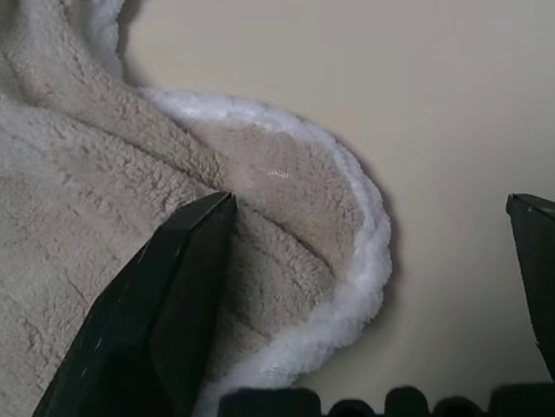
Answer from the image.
**How far back from the lens is the surface at column 7, row 340?
A. 130 mm
B. 60 mm**
A. 130 mm

**depth of the surface at column 371, row 393
A. 63 mm
B. 17 mm
C. 33 mm
D. 120 mm**
D. 120 mm

**Which is nearer to us in this shot, the surface at column 57, row 94 or the surface at column 542, row 407?
A. the surface at column 57, row 94
B. the surface at column 542, row 407**
B. the surface at column 542, row 407

**From the surface at column 57, row 94, how far is the surface at column 503, row 7?
A. 471 mm
B. 189 mm
C. 298 mm
D. 119 mm**
D. 119 mm

**The surface at column 59, row 26: less than 200 mm from camera?
A. No
B. Yes**
B. Yes

**I want to know how far the surface at column 508, row 380 is from the camera.
A. 74 mm
B. 116 mm**
B. 116 mm

